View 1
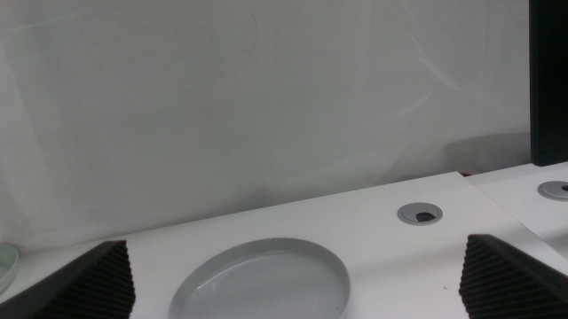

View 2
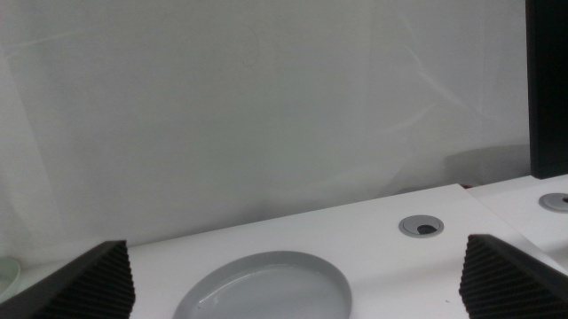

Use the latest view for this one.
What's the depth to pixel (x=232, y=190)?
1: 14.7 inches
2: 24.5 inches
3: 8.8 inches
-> 2
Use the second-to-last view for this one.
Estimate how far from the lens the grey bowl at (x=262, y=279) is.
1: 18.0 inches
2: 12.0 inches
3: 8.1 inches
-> 1
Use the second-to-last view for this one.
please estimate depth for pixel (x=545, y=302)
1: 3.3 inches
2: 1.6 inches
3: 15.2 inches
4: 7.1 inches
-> 1
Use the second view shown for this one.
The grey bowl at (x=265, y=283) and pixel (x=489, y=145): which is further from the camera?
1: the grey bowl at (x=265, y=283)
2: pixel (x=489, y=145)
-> 2
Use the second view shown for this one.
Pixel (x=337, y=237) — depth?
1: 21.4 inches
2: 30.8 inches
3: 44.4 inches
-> 1
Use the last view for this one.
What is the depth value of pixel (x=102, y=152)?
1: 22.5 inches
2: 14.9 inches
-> 1
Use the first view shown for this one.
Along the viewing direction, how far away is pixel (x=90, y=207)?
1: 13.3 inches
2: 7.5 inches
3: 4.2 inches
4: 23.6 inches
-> 4
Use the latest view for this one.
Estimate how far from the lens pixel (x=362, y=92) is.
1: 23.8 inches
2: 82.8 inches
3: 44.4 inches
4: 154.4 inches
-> 1
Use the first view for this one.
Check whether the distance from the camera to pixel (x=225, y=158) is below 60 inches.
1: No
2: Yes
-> 2
